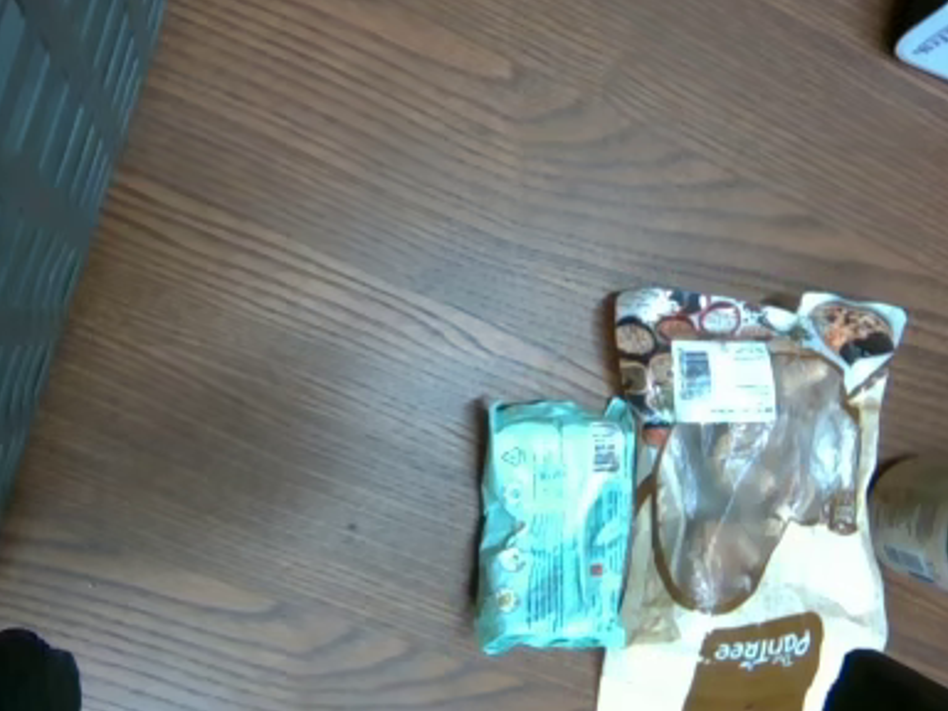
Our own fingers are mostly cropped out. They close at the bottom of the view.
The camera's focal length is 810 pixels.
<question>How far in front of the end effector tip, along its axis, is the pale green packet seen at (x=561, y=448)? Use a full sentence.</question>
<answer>Moving straight along its axis, the tool tip reaches the level of the pale green packet seen at (x=561, y=448) after 0.262m.</answer>
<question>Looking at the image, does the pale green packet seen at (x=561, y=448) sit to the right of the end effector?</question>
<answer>yes</answer>
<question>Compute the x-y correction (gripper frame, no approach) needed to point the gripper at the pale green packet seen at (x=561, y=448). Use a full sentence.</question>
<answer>Aligning the claw with the pale green packet seen at (x=561, y=448) in the end effector's frame takes 0.054m right and 0.117m down.</answer>
